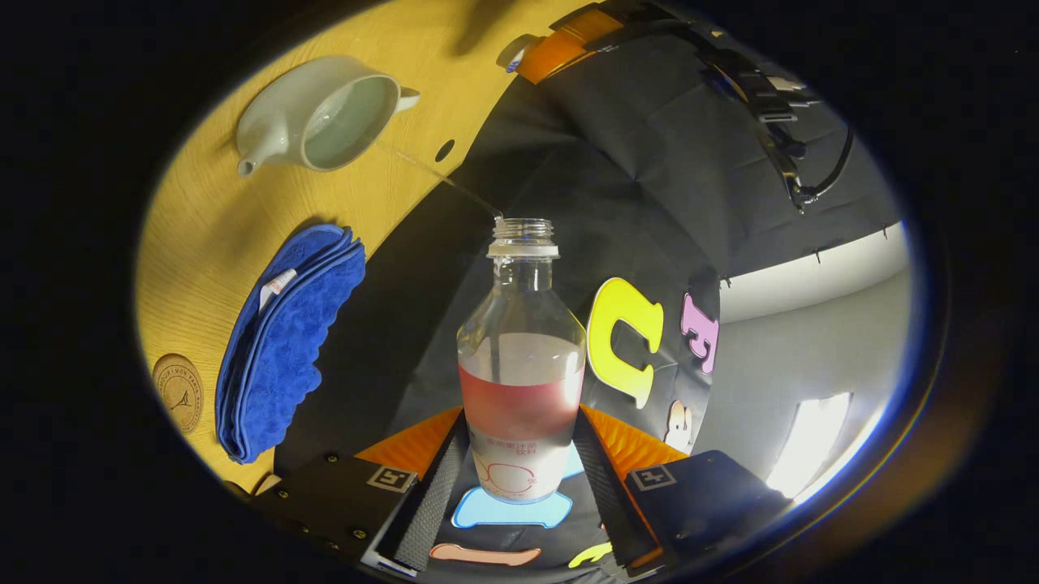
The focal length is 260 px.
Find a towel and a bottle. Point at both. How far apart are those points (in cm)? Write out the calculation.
Towel: at (301, 317), depth ≈ 19.3 cm
Bottle: at (521, 335), depth ≈ 9.9 cm
Difference across the image ≈ 22.1 cm
Depth difference = 19.3 - 9.9 = 9.4 cm
Total distance = √(difference across the image² + depth difference²) = √(22.1² + 9.4²) = 24.0 cm
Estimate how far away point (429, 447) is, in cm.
9.2
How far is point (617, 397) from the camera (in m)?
0.570
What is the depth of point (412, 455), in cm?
8.3
